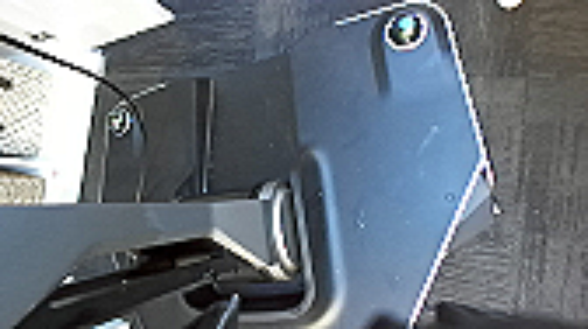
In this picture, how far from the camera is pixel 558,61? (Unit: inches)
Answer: 24.1 in.
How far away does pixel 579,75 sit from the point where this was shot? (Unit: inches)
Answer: 23.7 in.
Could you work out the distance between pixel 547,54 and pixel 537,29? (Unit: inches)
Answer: 2.2 in.
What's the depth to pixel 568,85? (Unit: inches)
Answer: 23.8 in.
